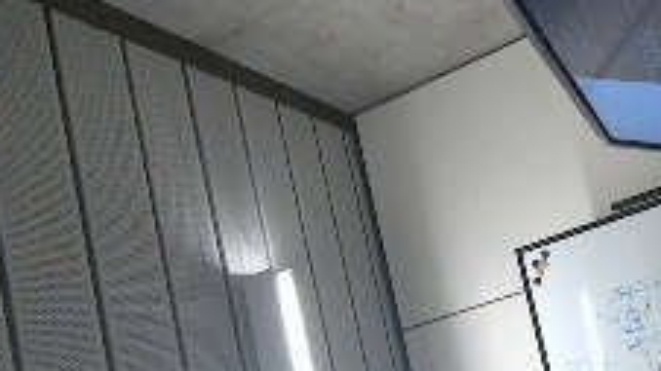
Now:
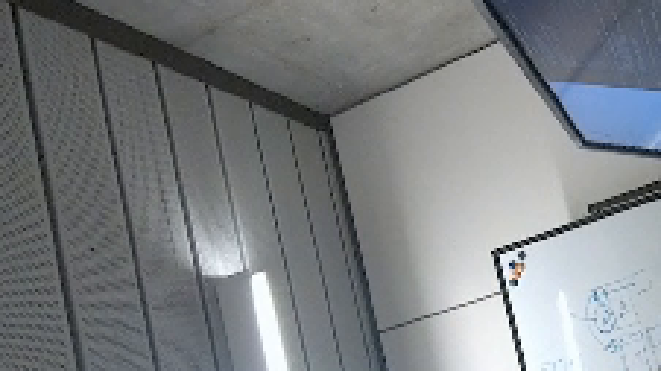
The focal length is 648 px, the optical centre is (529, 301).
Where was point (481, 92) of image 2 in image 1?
[506, 88]
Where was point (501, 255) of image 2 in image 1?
[525, 253]
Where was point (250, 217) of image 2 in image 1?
[275, 216]
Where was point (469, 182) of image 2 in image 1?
[492, 180]
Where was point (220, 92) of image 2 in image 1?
[247, 91]
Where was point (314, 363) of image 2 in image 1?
[338, 361]
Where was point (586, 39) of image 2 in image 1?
[614, 34]
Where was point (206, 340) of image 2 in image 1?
[232, 337]
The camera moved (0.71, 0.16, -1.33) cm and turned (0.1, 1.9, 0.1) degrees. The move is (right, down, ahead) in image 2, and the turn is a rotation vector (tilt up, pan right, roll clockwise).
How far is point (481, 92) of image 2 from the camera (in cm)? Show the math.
Match in image 1: (506, 88)
Lens distortion: small, but non-square pixels can throw off triangulation
Depth by eye ≈ 255.5 cm
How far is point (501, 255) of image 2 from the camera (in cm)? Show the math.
Match in image 1: (525, 253)
Lens distortion: small
Without the rotation = (525, 253) rotated by (-0.1, -1.9, -0.1) degrees = (503, 254)
Parallax in x = 503 − 501 = 2 px, too small to triangulate
Depth by eye ≈ 223.3 cm
